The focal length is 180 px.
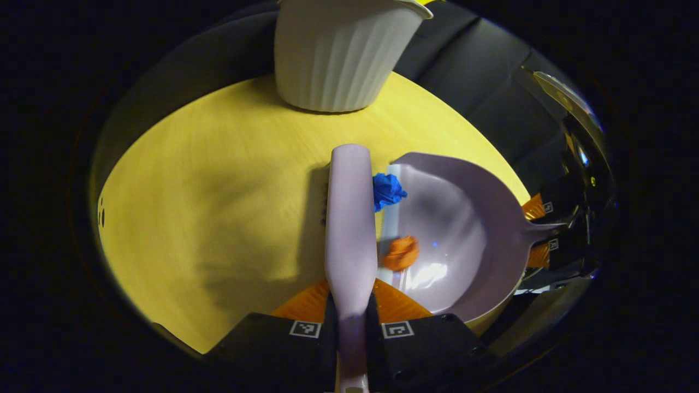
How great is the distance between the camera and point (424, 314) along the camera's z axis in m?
0.075

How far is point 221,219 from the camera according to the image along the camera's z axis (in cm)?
18.3

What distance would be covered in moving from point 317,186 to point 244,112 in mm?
240

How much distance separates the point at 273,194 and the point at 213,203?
0.094 meters

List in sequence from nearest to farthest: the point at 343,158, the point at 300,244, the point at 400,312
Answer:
1. the point at 400,312
2. the point at 343,158
3. the point at 300,244

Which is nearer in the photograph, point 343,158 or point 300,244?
point 343,158

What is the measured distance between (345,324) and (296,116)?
32.9 centimetres

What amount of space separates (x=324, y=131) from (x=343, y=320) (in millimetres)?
278

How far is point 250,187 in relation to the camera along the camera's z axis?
0.206m

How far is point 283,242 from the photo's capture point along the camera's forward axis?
0.186 m

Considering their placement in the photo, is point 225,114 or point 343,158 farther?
point 225,114

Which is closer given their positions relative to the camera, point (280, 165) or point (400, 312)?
point (400, 312)

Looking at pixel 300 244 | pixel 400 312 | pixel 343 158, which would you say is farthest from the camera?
pixel 300 244

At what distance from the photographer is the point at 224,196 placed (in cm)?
19.5

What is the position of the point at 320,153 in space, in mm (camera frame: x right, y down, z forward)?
(-40, -79, 242)

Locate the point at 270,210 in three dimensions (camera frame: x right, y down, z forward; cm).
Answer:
(-9.5, 1.4, 19.9)

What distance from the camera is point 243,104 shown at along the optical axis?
10.28 inches

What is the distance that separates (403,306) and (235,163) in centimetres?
27.8

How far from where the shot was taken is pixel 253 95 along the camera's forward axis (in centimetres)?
27.5

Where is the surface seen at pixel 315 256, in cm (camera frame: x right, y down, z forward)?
(-3.6, 7.2, 18.5)

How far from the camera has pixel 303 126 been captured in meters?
0.259

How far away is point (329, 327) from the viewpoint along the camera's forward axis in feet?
0.221

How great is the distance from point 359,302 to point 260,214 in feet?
0.535
